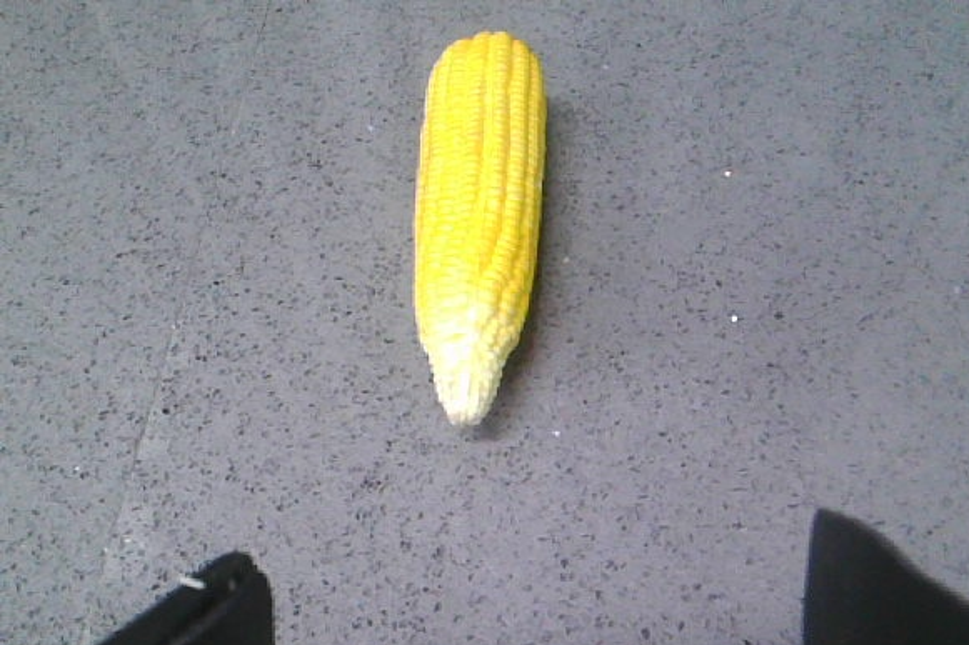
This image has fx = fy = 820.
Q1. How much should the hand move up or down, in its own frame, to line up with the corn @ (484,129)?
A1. You need 2 inches up.

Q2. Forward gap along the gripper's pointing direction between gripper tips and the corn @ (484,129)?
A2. 9 inches forward.

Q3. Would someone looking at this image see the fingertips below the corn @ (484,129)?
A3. Yes.

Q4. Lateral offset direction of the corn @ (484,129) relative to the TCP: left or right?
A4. Left, judging by the image.

